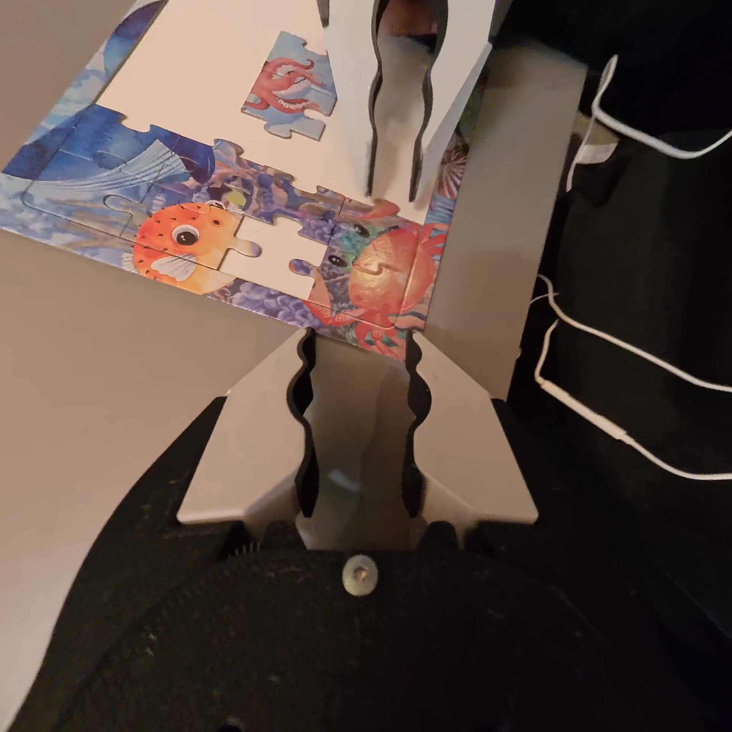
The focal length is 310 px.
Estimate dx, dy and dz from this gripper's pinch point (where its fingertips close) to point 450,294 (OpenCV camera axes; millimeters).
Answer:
(48, -26, 20)

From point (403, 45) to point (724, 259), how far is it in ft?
0.761

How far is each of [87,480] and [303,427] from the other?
108 millimetres

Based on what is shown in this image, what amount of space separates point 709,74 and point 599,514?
0.308m

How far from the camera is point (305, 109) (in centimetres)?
18.5

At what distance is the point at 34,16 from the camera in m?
0.170

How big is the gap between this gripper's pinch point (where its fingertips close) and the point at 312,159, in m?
0.113

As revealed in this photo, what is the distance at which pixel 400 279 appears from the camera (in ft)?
0.557

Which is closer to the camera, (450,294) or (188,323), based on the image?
(188,323)

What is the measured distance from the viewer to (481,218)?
189 millimetres

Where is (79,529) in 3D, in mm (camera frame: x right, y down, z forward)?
(-112, 64, 120)

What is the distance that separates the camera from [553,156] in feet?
0.691

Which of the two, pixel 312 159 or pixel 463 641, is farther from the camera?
pixel 312 159

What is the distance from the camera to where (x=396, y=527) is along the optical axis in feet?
0.458

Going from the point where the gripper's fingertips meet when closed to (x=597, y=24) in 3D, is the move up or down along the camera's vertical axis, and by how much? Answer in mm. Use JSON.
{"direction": "up", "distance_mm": 220}

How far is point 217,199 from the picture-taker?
0.163 metres

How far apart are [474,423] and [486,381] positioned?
0.086 m

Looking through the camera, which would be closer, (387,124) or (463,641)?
(463,641)

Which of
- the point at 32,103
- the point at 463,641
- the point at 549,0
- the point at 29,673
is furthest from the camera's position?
the point at 549,0

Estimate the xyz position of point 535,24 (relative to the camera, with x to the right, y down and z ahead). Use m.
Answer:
(0.124, -0.249, 0.224)

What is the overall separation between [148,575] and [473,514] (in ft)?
0.201

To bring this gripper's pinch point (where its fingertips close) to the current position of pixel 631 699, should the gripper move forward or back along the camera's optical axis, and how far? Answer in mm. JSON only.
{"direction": "back", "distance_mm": 114}

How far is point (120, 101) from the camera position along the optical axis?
0.167 meters

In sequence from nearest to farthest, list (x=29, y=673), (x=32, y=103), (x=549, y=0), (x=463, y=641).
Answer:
(x=463, y=641)
(x=29, y=673)
(x=32, y=103)
(x=549, y=0)

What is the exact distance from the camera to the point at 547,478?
0.231ft

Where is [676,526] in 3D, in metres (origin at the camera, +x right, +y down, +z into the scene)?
(0.136, 0.070, 0.134)

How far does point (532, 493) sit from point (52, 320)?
0.194m
